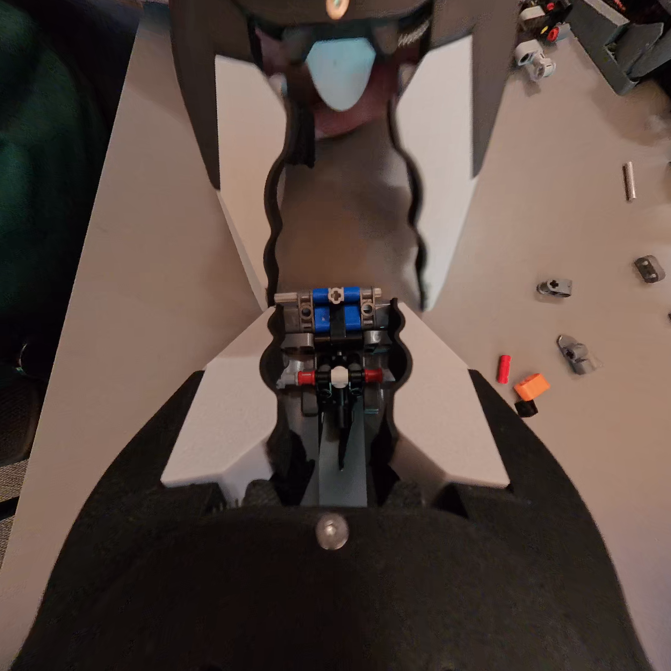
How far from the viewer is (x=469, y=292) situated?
0.537 ft

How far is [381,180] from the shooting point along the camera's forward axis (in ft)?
0.58

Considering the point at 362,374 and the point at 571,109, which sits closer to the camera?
the point at 362,374

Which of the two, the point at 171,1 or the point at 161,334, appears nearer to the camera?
the point at 171,1

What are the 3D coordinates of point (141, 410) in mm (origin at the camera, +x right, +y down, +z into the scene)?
(-111, 43, 162)

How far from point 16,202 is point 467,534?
26.3 centimetres

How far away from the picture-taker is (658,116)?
0.17 meters

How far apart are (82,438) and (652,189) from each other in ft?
1.19

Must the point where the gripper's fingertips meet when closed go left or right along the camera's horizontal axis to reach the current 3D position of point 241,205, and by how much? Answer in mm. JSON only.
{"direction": "left", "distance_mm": 40}

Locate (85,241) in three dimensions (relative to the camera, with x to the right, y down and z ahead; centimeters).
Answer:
(-16.1, -6.0, 18.1)

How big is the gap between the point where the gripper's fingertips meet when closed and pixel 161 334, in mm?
107

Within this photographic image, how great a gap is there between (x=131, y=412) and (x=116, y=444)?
19mm

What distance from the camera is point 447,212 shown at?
0.12m

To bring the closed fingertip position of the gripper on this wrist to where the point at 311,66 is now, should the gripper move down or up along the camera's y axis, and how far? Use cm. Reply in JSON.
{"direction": "up", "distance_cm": 8.8}

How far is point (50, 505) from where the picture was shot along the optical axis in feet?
0.51

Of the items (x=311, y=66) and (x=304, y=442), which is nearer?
(x=311, y=66)

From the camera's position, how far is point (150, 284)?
0.571 feet

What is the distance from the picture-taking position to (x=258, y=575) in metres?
0.04

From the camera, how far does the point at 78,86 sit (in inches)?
7.96

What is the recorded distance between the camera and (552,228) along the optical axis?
16.7 cm

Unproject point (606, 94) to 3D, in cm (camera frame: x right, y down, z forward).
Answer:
(17.2, -15.3, 17.9)

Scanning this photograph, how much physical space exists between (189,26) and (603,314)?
0.737ft

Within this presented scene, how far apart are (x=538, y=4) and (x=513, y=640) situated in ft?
1.02

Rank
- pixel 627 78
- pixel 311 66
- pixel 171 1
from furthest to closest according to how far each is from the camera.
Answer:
pixel 627 78, pixel 311 66, pixel 171 1

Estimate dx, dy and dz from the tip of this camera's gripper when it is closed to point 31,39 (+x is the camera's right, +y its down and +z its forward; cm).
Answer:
(-18.9, -16.8, 2.2)

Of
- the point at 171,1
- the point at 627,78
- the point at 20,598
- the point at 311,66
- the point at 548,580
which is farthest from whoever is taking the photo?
the point at 627,78
